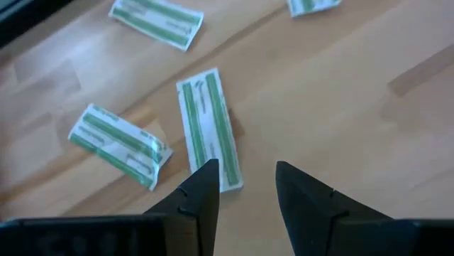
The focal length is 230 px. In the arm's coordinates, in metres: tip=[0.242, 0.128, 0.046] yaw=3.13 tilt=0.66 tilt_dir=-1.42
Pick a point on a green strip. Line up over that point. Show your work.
Green strip: at (206, 128)
Where the gripper would land: (253, 179)
Error right in the picture ≈ -0.031 m
Error up in the picture ≈ 0.036 m
Picture right, in the arm's axes = (cos(yaw), sin(yaw)) = (cos(3.13), sin(3.13)) = (-1.000, 0.012)
Picture up, in the arm's axes = (-sin(yaw), cos(yaw)) = (-0.012, -1.000)
Move = error right × picture right + error up × picture up = -0.031 × (-1.000, 0.012) + 0.036 × (-0.012, -1.000) = (0.031, -0.036) m
New position = tip + move = (0.242, 0.128) + (0.031, -0.036) = (0.273, 0.092) m
Length of the move = √(0.031² + (-0.036)²) = 0.048 m
Lined up to begin with (within 0.02 m)? 0.048 ≥ 0.02, so no
